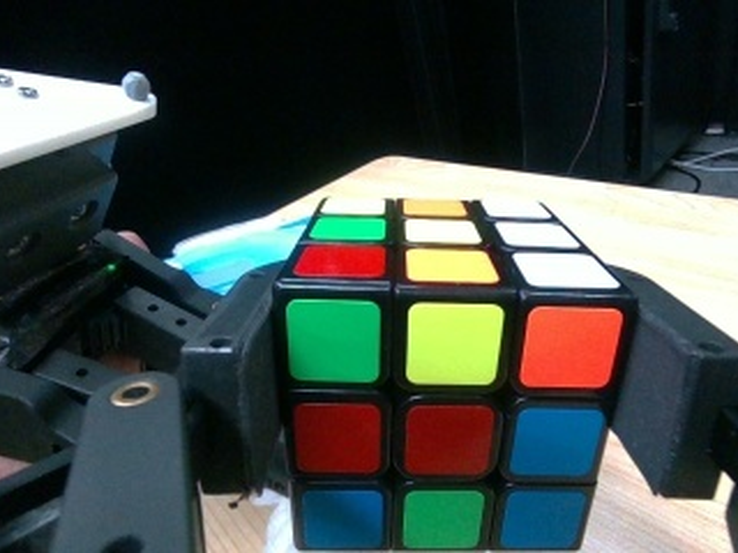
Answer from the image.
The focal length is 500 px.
lens-to-point at (300,213) distance = 0.552 m.
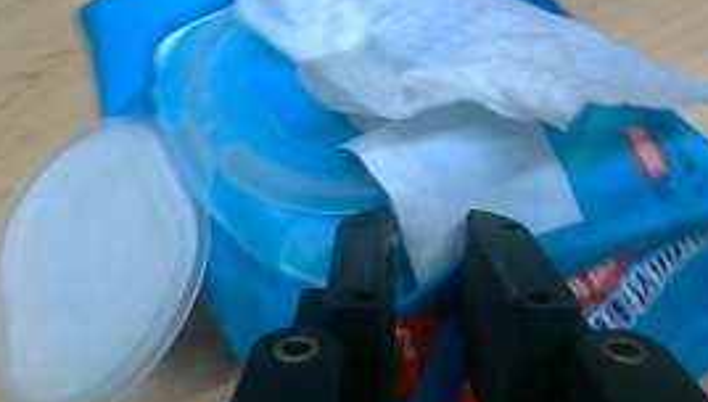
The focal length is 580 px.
lens-to-blue wipes pack at (661,228) distance = 0.109 m.
